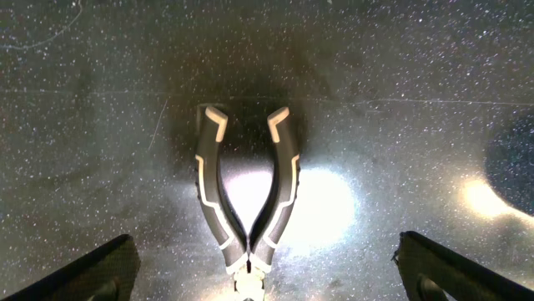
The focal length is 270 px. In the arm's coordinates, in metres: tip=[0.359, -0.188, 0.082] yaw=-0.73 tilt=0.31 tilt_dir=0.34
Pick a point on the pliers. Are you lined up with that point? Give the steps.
Pliers: at (286, 188)
Where the gripper would land: (251, 188)
Offset right in the picture ≈ 0.019 m
Offset up in the picture ≈ 0.005 m
Picture right, in the arm's axes = (cos(yaw), sin(yaw)) = (cos(-0.73), sin(-0.73)) = (0.745, -0.667)
Picture up, in the arm's axes = (-sin(yaw), cos(yaw)) = (0.667, 0.745)
Move = offset right × picture right + offset up × picture up = 0.019 × (0.745, -0.667) + 0.005 × (0.667, 0.745) = (0.017, -0.009) m
New position = tip + move = (0.359, -0.188) + (0.017, -0.009) = (0.376, -0.197) m
Length of the move = √(0.017² + (-0.009)²) = 0.019 m
Lined up (within 0.02 m)? 0.019 < 0.02, so yes
